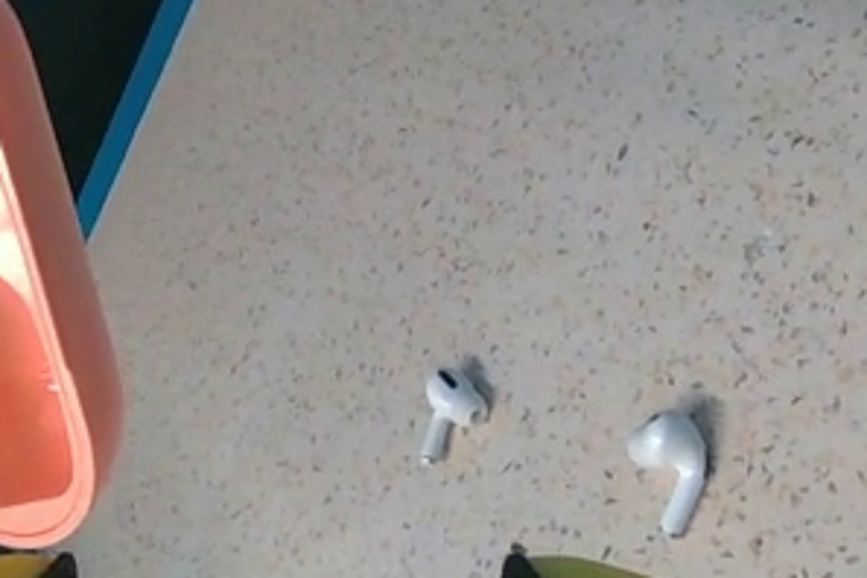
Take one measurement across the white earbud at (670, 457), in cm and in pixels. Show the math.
Actual size ≈ 2.6 cm
Endpoints: (654, 419), (694, 510)
Apparent size = √((694 − 654)² + (510 − 419)²) = 99 px
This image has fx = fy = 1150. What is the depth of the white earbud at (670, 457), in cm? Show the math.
Distance = focal length × actual size / apparent size = 1150 × 2.6 / 99 = 30.2 cm
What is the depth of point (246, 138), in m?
0.588
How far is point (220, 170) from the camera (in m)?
0.600
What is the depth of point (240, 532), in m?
0.471
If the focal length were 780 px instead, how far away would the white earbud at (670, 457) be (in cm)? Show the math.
Distance = focal length × actual size / apparent size = 780 × 2.6 / 99 = 20.5 cm
